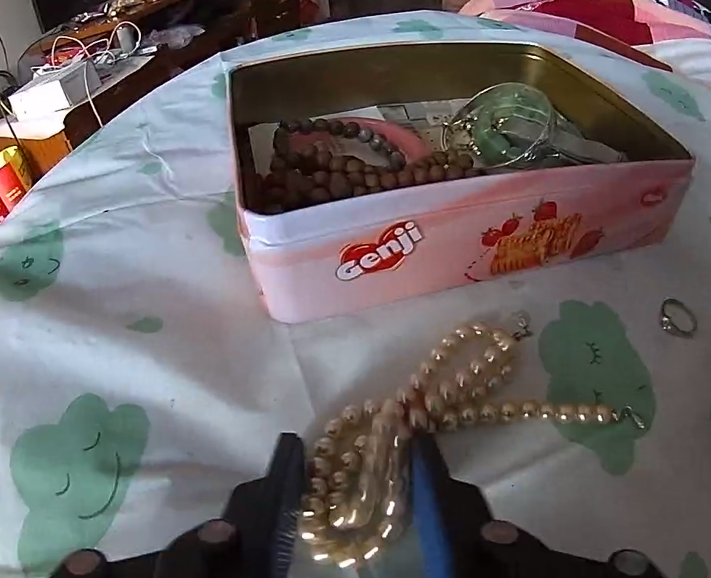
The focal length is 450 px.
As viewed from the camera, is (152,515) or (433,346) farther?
(433,346)

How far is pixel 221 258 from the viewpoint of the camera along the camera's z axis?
6.96 inches

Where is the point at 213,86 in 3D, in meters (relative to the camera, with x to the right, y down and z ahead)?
(-0.103, -0.151, 0.294)

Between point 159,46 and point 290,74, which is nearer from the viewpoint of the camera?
point 290,74

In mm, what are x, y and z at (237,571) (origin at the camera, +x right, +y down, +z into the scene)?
(-21, 49, 64)

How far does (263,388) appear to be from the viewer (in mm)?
133

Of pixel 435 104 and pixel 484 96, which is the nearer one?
pixel 484 96

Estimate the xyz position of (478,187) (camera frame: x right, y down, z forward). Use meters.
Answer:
(0.038, -0.032, 0.134)

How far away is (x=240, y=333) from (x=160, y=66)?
1287 mm

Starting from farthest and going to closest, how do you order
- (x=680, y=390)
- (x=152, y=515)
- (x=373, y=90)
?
(x=373, y=90), (x=680, y=390), (x=152, y=515)

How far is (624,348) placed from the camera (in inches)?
5.62

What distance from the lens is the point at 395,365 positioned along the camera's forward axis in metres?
0.142

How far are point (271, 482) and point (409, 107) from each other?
238 mm

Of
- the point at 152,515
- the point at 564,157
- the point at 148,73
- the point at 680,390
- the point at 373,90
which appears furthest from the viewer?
the point at 148,73

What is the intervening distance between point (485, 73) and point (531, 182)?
16.2cm

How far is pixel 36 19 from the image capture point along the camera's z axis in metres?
0.947

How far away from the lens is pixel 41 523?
0.301ft

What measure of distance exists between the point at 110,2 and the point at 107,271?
4.770 ft

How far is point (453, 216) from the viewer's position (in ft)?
0.459

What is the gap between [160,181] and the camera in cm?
21.5

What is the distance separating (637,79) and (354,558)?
0.410m

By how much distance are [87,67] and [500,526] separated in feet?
3.864

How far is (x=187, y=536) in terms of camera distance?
2.69 inches
